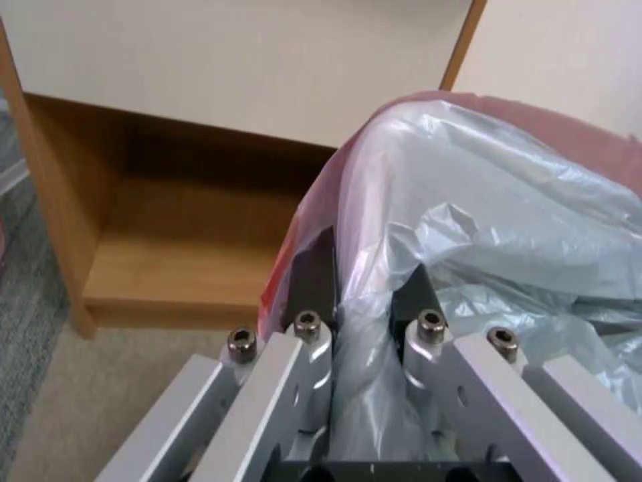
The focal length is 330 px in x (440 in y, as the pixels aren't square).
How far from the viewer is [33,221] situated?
52.6cm

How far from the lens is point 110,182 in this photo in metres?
0.480

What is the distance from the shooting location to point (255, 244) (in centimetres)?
53.5

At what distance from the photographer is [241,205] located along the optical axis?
1.888ft

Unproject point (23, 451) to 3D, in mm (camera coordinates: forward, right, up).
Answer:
(368, -335, -179)

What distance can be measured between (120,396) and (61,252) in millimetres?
156

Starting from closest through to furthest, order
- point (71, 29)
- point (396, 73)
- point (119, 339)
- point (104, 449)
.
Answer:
1. point (71, 29)
2. point (396, 73)
3. point (104, 449)
4. point (119, 339)

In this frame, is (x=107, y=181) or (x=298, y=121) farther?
(x=107, y=181)

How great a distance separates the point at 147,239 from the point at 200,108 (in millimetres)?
256

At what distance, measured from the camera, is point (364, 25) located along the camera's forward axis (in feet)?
0.899

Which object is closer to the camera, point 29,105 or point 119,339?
point 29,105

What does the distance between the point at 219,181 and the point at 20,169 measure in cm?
34.3

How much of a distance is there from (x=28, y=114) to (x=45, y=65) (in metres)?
0.044

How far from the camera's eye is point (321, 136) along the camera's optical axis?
0.329m

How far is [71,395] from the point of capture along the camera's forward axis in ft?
1.341

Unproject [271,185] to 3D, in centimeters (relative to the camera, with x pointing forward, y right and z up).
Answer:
(62.7, -9.3, 7.7)

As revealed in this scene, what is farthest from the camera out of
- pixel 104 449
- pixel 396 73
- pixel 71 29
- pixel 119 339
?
pixel 119 339

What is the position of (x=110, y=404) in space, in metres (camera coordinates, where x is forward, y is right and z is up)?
(0.414, -0.268, -0.157)

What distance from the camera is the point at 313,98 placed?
304 millimetres

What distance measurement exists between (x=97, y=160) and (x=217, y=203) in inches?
7.16

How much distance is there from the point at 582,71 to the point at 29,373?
1084mm

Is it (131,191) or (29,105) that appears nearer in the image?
(29,105)

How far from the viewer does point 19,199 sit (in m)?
0.542
